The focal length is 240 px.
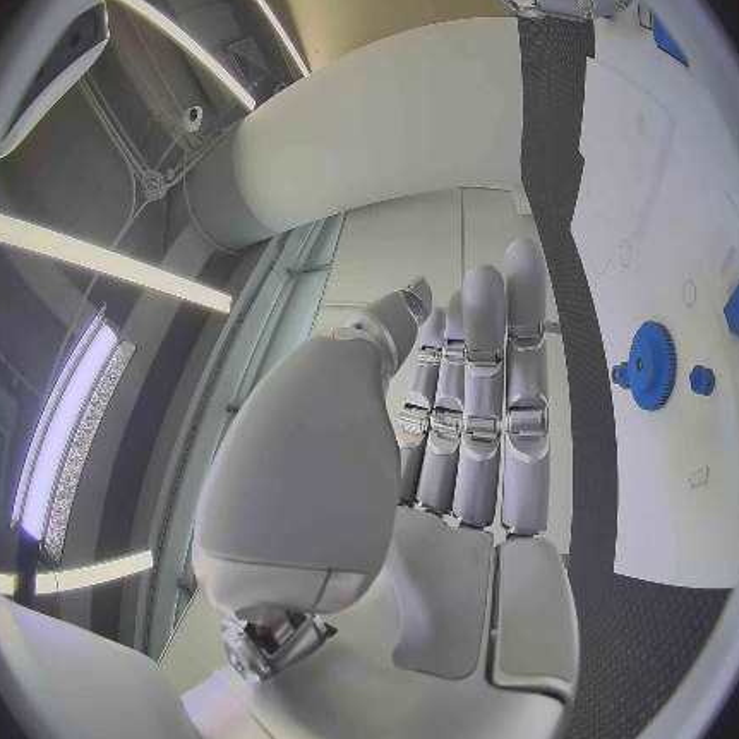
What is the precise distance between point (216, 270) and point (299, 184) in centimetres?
112.3

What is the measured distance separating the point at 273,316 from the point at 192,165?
1269 millimetres

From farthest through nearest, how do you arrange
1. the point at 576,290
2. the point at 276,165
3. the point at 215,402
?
1. the point at 215,402
2. the point at 276,165
3. the point at 576,290

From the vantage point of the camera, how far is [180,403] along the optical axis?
149.3cm

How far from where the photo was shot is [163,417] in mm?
1503

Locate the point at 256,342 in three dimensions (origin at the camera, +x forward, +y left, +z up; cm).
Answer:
(191.1, 99.7, 19.5)

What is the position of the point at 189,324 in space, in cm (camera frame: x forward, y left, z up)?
(164.7, 155.1, 31.0)

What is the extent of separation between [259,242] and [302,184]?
967mm

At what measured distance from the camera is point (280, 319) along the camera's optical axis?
189.1 centimetres

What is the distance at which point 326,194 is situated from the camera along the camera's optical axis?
1.218 metres

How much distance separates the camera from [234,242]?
5.563ft

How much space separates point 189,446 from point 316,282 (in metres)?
1.522

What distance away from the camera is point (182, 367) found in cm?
162.8

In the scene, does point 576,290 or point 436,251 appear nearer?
point 576,290

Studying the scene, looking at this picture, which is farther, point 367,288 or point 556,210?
point 367,288

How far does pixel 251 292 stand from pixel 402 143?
150.9 centimetres

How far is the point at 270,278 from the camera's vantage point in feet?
6.346

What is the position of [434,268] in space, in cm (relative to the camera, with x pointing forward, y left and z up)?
(125.5, -37.2, 46.4)

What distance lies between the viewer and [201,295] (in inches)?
48.42

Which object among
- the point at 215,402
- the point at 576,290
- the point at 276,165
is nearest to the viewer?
the point at 576,290

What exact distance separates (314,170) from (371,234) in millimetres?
545

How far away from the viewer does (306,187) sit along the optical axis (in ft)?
3.970

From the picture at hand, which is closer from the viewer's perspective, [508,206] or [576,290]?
[576,290]
